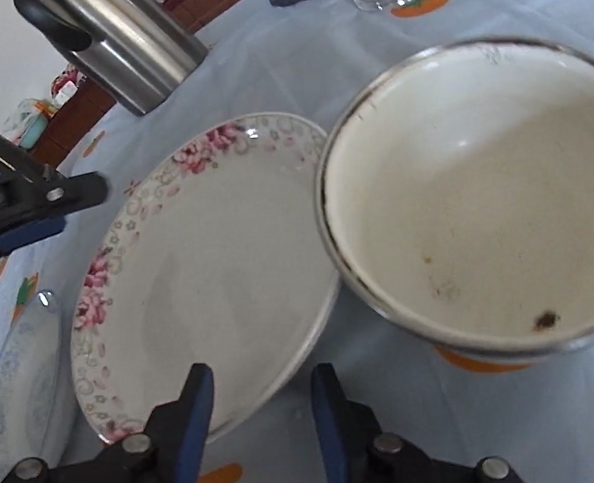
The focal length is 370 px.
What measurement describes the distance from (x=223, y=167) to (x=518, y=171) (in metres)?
0.151

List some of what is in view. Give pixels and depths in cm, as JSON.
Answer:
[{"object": "blue-patterned plate", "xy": [22, 388], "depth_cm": 23.0}, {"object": "white bowl", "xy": [503, 197], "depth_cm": 12.3}, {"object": "flowered plate", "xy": [204, 269], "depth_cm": 18.1}]

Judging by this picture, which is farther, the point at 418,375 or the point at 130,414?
the point at 130,414

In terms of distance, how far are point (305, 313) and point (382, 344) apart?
32mm

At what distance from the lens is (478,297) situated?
111mm

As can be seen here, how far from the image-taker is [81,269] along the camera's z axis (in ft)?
0.943

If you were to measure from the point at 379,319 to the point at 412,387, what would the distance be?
28mm

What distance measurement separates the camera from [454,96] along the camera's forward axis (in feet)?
0.380

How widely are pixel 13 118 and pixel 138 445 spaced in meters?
2.907

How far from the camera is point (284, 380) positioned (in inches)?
4.20

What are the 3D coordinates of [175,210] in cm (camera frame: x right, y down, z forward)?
(-7.3, -2.0, 21.1)

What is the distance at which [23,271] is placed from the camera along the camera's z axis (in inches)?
16.59

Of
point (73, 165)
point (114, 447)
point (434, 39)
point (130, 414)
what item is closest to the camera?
point (114, 447)

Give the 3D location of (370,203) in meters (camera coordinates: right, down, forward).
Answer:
(0.023, -0.012, 0.113)

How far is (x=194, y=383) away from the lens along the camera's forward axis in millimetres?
99

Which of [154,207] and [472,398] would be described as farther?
[154,207]

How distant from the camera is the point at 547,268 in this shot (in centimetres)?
10.2

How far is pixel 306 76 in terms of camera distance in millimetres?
241
